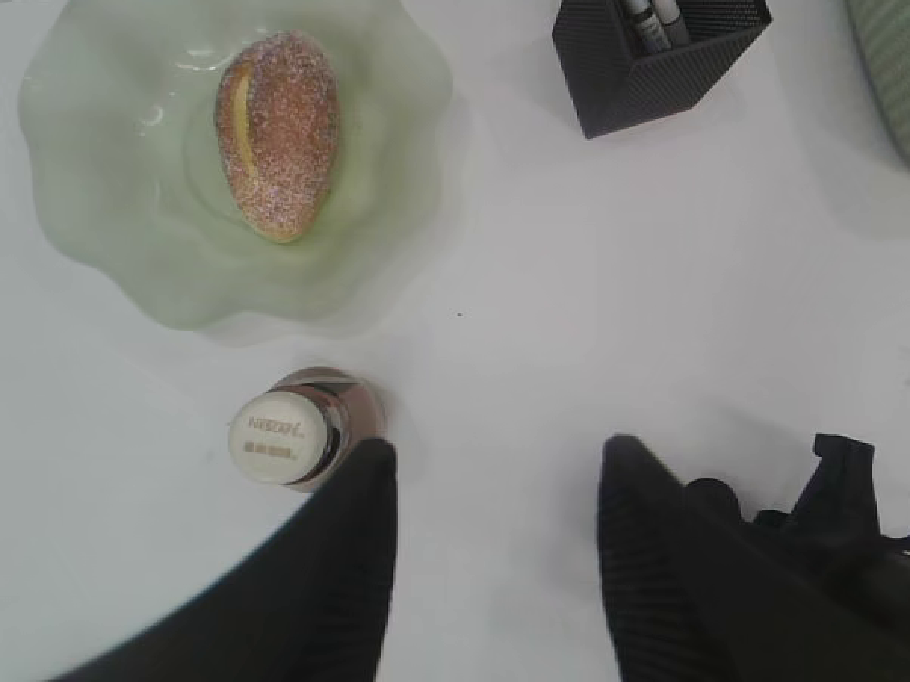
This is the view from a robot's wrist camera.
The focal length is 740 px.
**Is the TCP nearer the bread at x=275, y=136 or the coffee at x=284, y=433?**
the coffee

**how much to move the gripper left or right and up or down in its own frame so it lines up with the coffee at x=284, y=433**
left: 7.2 centimetres and down: 6.5 centimetres

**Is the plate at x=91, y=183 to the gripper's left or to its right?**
left

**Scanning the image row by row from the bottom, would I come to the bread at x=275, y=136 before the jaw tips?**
no

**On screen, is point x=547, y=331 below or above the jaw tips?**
above

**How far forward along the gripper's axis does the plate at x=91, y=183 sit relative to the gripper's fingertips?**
28.6 centimetres

